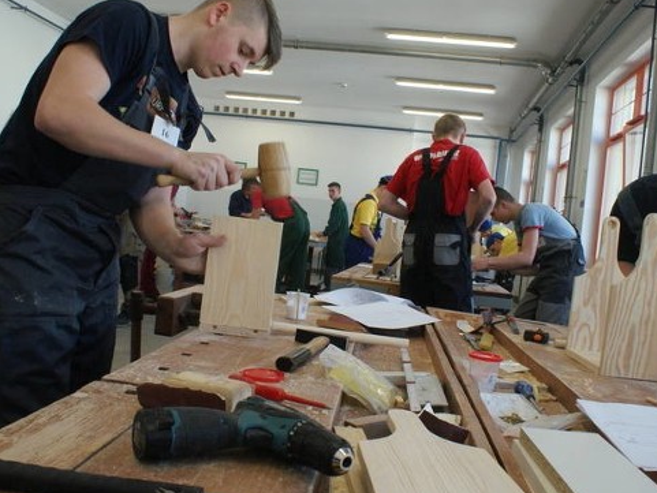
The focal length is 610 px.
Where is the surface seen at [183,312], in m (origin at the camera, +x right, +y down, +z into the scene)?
(-0.37, 0.17, 1.58)

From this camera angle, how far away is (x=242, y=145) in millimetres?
12989

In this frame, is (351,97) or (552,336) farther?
(351,97)

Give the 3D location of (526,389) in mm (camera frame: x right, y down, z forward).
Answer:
(440, 319, 1369)

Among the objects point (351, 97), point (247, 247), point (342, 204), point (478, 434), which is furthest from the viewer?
point (351, 97)

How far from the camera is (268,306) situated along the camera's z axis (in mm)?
1535

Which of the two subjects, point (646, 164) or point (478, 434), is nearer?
point (478, 434)

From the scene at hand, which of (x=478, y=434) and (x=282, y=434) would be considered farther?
(x=478, y=434)

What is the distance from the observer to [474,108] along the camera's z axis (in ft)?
36.2

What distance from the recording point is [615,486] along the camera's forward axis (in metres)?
0.72

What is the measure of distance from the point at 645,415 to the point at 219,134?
1270cm

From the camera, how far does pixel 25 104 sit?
124 cm

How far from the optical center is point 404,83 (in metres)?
9.79

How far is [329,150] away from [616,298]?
37.7ft

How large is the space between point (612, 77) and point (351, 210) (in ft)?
21.7

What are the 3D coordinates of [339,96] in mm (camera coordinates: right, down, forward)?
(204, -2845, 11521)

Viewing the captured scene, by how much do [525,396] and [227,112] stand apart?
12.4 m

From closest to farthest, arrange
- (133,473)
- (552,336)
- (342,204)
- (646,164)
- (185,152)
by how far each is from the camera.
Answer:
(133,473), (185,152), (552,336), (646,164), (342,204)

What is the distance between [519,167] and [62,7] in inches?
343

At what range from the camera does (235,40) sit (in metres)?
1.39

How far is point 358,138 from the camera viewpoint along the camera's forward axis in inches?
499

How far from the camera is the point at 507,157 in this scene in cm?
1250

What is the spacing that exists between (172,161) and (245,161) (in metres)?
11.9
